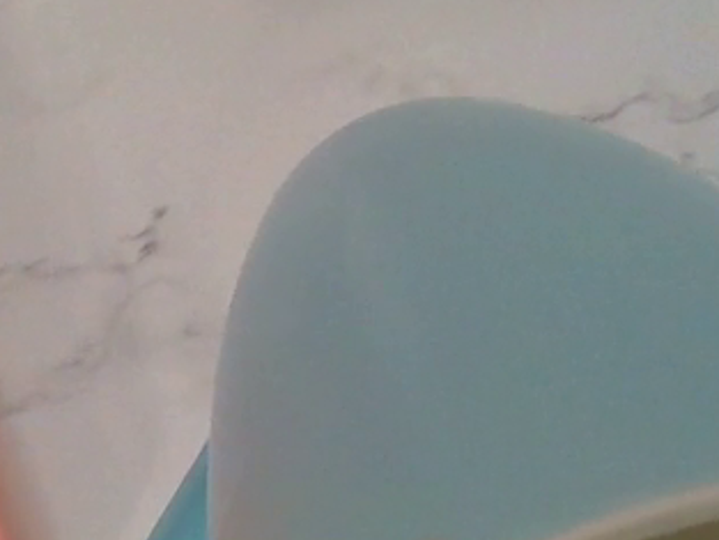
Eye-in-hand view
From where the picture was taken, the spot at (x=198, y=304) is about 10.2in away.
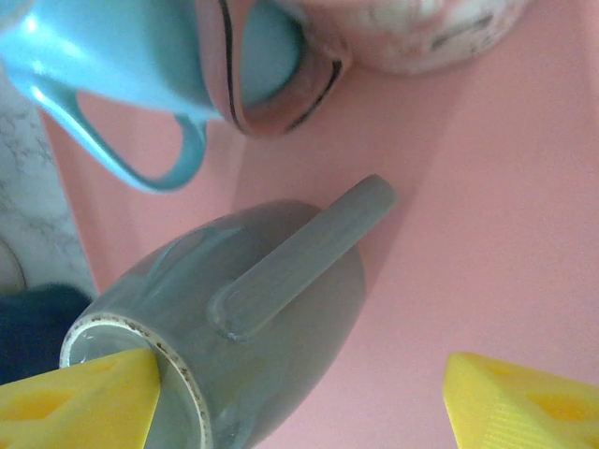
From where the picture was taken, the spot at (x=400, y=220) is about 6.3in away.
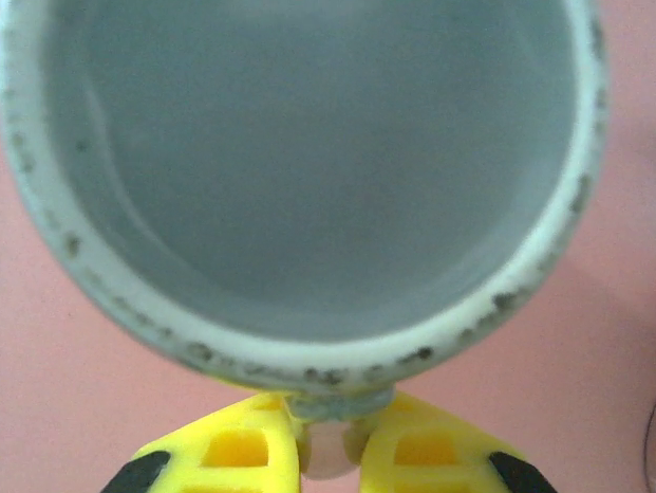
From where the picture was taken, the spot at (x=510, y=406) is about 5.8in away.
